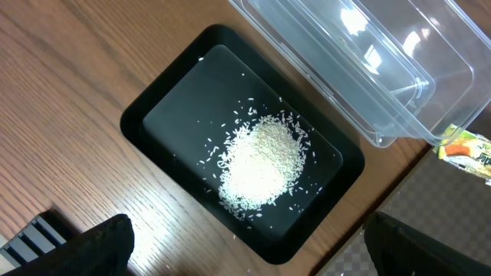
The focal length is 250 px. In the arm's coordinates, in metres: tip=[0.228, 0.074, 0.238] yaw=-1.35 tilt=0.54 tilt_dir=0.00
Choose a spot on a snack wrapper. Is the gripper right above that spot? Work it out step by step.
Snack wrapper: at (466, 153)
Going straight down, the gripper lands at: (222, 174)
Gap right in the image ≈ 0.351 m
Gap up in the image ≈ 0.032 m
Image right, in the arm's axes = (cos(yaw), sin(yaw)) = (cos(-1.35), sin(-1.35)) = (0.219, -0.976)
Image up, in the arm's axes = (-sin(yaw), cos(yaw)) = (0.976, 0.219)
Move = gap right × image right + gap up × image up = 0.351 × (0.219, -0.976) + 0.032 × (0.976, 0.219) = (0.108, -0.336) m
Target = tip + move = (0.228, 0.074) + (0.108, -0.336) = (0.336, -0.262) m
Length of the move = √(0.108² + (-0.336)²) = 0.353 m
Lined up (within 0.02 m)? 0.353 ≥ 0.02, so no
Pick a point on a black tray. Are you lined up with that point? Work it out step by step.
Black tray: at (219, 75)
Going straight down, the gripper lands at: (222, 174)
Gap right in the image ≈ -0.007 m
Gap up in the image ≈ 0.138 m
Image right, in the arm's axes = (cos(yaw), sin(yaw)) = (cos(-1.35), sin(-1.35)) = (0.219, -0.976)
Image up, in the arm's axes = (-sin(yaw), cos(yaw)) = (0.976, 0.219)
Move = gap right × image right + gap up × image up = -0.007 × (0.219, -0.976) + 0.138 × (0.976, 0.219) = (0.133, 0.037) m
Target = tip + move = (0.228, 0.074) + (0.133, 0.037) = (0.361, 0.111) m
Length of the move = √(0.133² + 0.037²) = 0.138 m
Lined up (within 0.02 m)? 0.138 ≥ 0.02, so no
